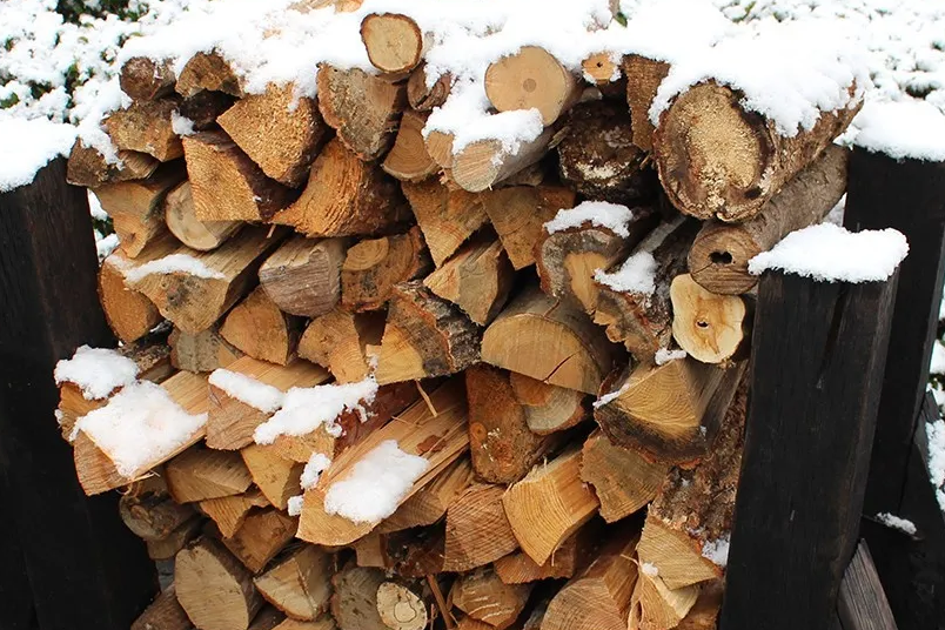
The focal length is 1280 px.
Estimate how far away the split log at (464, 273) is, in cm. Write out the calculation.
Edge pixels: (498, 239), (442, 299)
True size ≈ 13.7 cm
Size in the image = sqrt((498 - 442)^2 + (299 - 239)^2) = 82 px
Distance from the camera = focal length * true size / size in the image = 1280 * 13.7 / 82 = 213.9 cm
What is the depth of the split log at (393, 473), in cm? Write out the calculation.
Edge pixels: (299, 536), (465, 396)
True size ≈ 38.9 cm
Size in the image = sqrt((465 - 299)^2 + (536 - 396)^2) = 217 px
Distance from the camera = focal length * true size / size in the image = 1280 * 38.9 / 217 = 229.5 cm
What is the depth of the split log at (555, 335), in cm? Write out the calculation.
Edge pixels: (486, 328), (611, 371)
True size ≈ 21.7 cm
Size in the image = sqrt((611 - 486)^2 + (371 - 328)^2) = 132 px
Distance from the camera = focal length * true size / size in the image = 1280 * 21.7 / 132 = 210.4 cm
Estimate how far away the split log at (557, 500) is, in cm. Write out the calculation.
Edge pixels: (509, 524), (581, 453)
True size ≈ 17.4 cm
Size in the image = sqrt((581 - 509)^2 + (524 - 453)^2) = 101 px
Distance from the camera = focal length * true size / size in the image = 1280 * 17.4 / 101 = 220.5 cm
